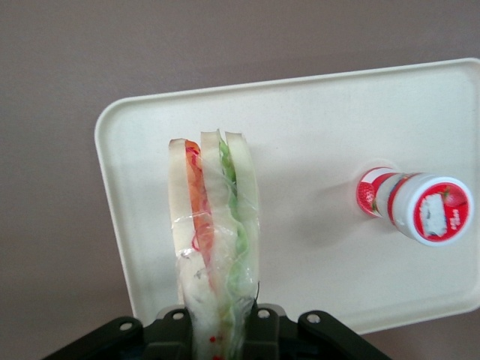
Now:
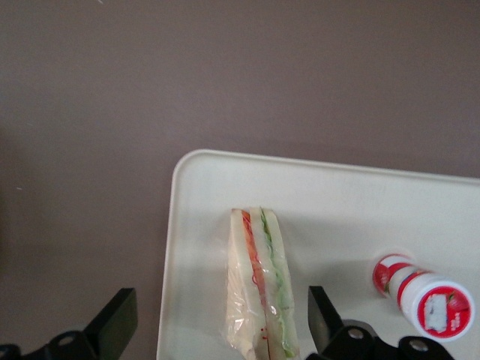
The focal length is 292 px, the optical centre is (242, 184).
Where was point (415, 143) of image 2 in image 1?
[372, 34]
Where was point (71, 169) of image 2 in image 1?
out of view
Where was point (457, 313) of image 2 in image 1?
[456, 210]
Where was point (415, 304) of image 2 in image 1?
[410, 213]
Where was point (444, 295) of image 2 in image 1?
[438, 194]
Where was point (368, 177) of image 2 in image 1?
[328, 87]
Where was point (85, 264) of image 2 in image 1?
[23, 274]
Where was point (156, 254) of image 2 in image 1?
[106, 239]
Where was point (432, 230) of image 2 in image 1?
[409, 131]
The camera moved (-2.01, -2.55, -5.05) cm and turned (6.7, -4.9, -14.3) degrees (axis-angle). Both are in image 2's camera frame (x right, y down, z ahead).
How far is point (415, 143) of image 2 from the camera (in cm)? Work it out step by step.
Match in image 1: (372, 34)
Lens distortion: small
Without the rotation = (372, 34) rotated by (-6.7, 4.9, 14.3) degrees = (426, 108)
Shift in y = 108 - 143 = -35 px
Pixels from centre = 108 - 184 = -76 px
Depth = (focal length * move down - pixels from centre * move ahead) / shift = (292 * (-2.55) - (-76) * (-5.05)) / (-35) = (-744.6 - 383.8) / (-35) = -1128.4 / (-35) = 32.2 cm
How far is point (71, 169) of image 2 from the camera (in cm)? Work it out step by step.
Match in image 1: out of view, so can't triangulate
Depth ~ 31.8 cm
